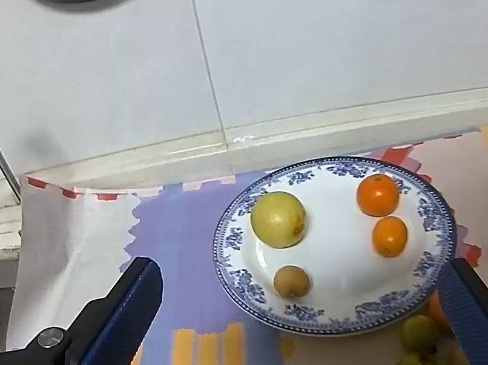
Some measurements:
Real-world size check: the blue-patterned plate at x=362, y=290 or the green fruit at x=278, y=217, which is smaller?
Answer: green fruit
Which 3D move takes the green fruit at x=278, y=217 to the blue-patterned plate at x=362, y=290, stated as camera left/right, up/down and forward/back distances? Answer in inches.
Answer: right 2.6 / down 2.2 / back 1.2
